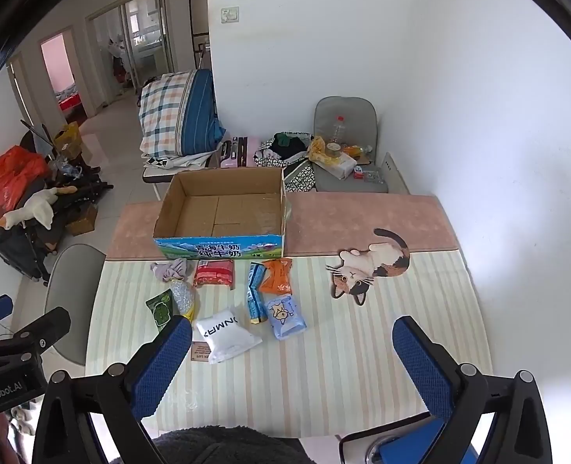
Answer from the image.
1. What depth does the camera see the spot at x=348, y=219 at?
[a] 140.8 cm [b] 74.9 cm
b
2. What is the Euclidean distance between the spot at x=174, y=110 and the spot at x=448, y=249?
[a] 150.2 cm [b] 93.4 cm
a
3. Work out how far the spot at x=270, y=360 is from the spot at x=127, y=371.
[a] 109.3 cm [b] 49.9 cm [c] 524.4 cm [d] 239.4 cm
b
4. depth of the spot at x=344, y=400
[a] 67.6 cm [b] 44.0 cm
b
5. Okay, the spot at x=127, y=371 versus the spot at x=270, y=360: which one's closer to the camera?
[a] the spot at x=127, y=371 [b] the spot at x=270, y=360
a
6. what is distance of the spot at x=436, y=87 to the camera
[a] 153.6 cm [b] 72.3 cm [c] 105.4 cm [d] 223.9 cm
b
7. Work out how far the spot at x=448, y=249 is from the camera's viewpoint.
[a] 29.1 cm [b] 45.1 cm [c] 108.0 cm [d] 69.8 cm
d
8. Give me the direct distance from the spot at x=436, y=87 to the spot at x=344, y=400.
[a] 199.0 cm [b] 37.8 cm [c] 114.4 cm [d] 65.7 cm
c
